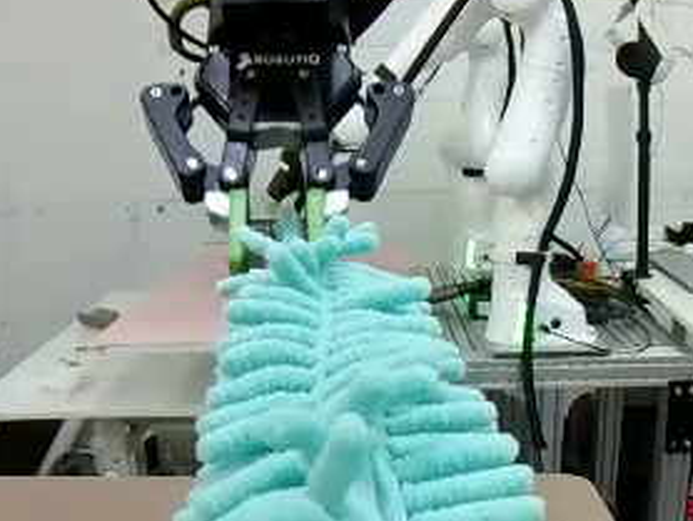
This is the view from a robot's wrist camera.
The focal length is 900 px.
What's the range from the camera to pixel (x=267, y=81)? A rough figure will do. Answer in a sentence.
Its depth is about 0.4 metres.
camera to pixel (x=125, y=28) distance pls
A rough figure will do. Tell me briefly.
Depth: 3.1 metres.
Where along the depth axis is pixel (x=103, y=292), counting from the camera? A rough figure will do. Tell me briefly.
Roughly 3.2 metres from the viewpoint.
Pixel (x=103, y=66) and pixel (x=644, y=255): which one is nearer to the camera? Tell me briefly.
Pixel (x=644, y=255), by the look of it.
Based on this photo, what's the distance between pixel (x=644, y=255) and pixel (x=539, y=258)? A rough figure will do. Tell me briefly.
Just about 0.6 metres.
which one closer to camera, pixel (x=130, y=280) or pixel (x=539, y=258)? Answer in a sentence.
It looks like pixel (x=539, y=258) is nearer.
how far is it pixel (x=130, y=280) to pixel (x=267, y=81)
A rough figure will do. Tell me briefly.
Roughly 2.9 metres in a straight line.
